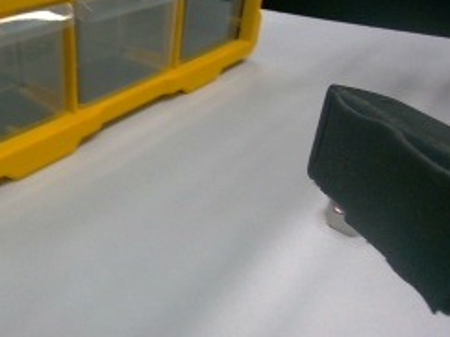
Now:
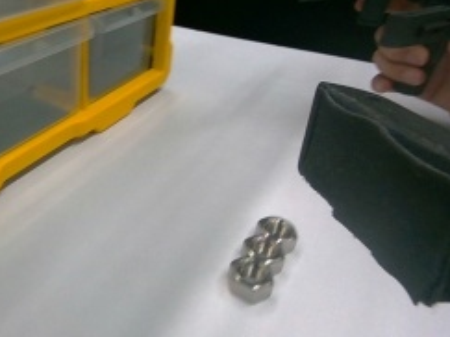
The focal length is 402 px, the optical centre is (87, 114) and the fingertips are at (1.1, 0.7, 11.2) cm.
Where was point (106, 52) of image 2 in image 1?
[198, 17]
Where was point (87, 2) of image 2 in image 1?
out of view
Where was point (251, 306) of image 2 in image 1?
[349, 239]
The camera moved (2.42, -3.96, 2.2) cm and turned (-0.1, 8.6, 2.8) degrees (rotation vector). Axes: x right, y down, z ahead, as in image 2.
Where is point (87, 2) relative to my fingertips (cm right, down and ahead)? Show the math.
Same point in image 1: out of view, so can't triangulate
Depth ≈ 30.1 cm
Right of the camera = (x − centre x) × depth ÷ focal length = (87 − 87) × 30.1 ÷ 402 = 0.0 cm
Down from the camera = (y − centre y) × depth ÷ focal length = (2 − 114) × 30.1 ÷ 402 = -8.4 cm
From the fingertips = (right, down, depth) − fingertips = (0.0, -8.4, 30.1) − (1.1, 0.7, 11.2) = (-1.1, -9.1, 18.9) cm
Would closing now pinch that exact spot? no
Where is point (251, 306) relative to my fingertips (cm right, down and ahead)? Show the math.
Same point in image 1: (349, 239)
Lens distortion: small
With the camera's turn undone = (349, 239) rotated by (0.1, -8.6, -2.8) degrees = (275, 218)
Shift in y = 218 − 306 = -88 px
Pixels from centre = 218 − 114 = 104 px
Depth = (focal length × move down − pixels from centre × move ahead) ÷ shift = (402 × (-3.96) − 104 × 2.2) ÷ (-88) = (-1591.92 − 228.8) ÷ (-88) = -1820.72 ÷ (-88) = 20.7 cm
Right of the camera = (x − centre x) × depth ÷ focal length = (251 − 87) × 20.7 ÷ 402 = 8.4 cm
Down from the camera = (y − centre y) × depth ÷ focal length = (306 − 114) × 20.7 ÷ 402 = 9.9 cm
From the fingertips = (right, down, depth) − fingertips = (8.4, 9.9, 20.7) − (1.1, 0.7, 11.2) = (7.3, 9.2, 9.5) cm
Would closing now pinch that exact spot? no
